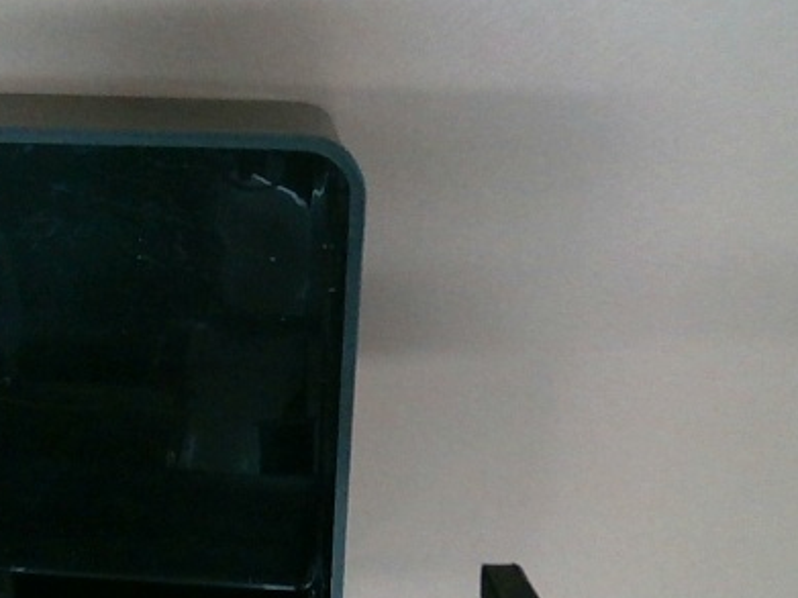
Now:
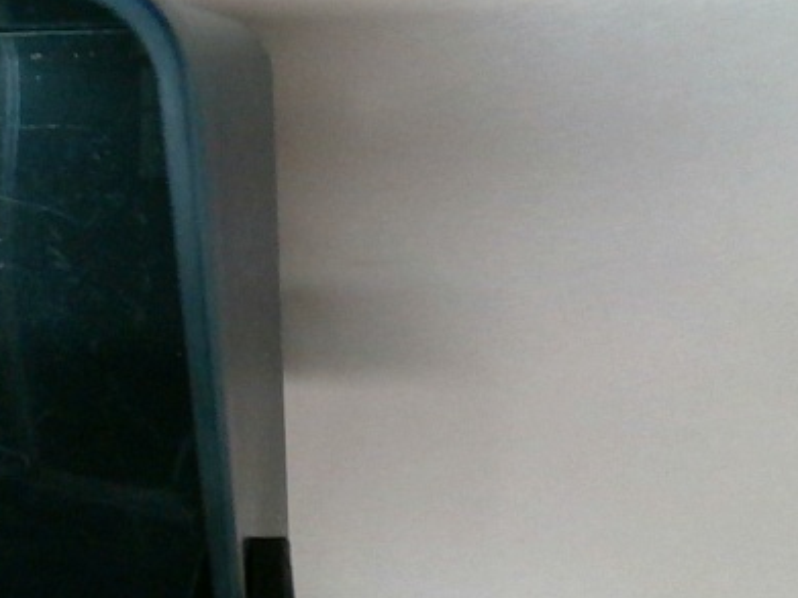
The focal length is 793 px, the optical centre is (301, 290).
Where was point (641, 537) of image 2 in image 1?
[545, 479]
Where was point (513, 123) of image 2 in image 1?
[402, 144]
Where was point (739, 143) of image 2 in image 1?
[580, 149]
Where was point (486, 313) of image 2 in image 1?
[397, 299]
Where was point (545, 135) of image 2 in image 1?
[429, 152]
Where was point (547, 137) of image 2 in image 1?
[430, 154]
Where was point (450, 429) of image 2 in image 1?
[378, 399]
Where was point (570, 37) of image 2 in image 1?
[439, 75]
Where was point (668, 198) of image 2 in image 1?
[530, 196]
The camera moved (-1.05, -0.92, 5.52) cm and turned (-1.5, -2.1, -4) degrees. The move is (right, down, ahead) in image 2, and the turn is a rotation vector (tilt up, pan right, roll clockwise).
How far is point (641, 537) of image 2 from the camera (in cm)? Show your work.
Same point in image 1: (545, 479)
Lens distortion: small
Without the rotation = (545, 479) rotated by (1.5, 2.1, 4) degrees = (562, 477)
Shift in x = 562 - 641 = -79 px
Pixels from centre = 562 - 301 = 261 px
Depth = (focal length * move right - pixels from centre * move ahead) / shift = (793 * (-1.05) - 261 * 5.52) / (-79) = (-832.65 - 1440.72) / (-79) = -2273.37 / (-79) = 28.8 cm
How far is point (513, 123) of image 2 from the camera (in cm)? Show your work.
Same point in image 1: (402, 144)
Lens distortion: small
Without the rotation = (402, 144) rotated by (1.5, 2.1, 4) degrees = (443, 130)
Shift in x = 443 - 513 = -70 px
Pixels from centre = 443 - 301 = 142 px
Depth = (focal length * move right - pixels from centre * move ahead) / shift = (793 * (-1.05) - 142 * 5.52) / (-70) = (-832.65 - 783.84) / (-70) = -1616.49 / (-70) = 23.1 cm
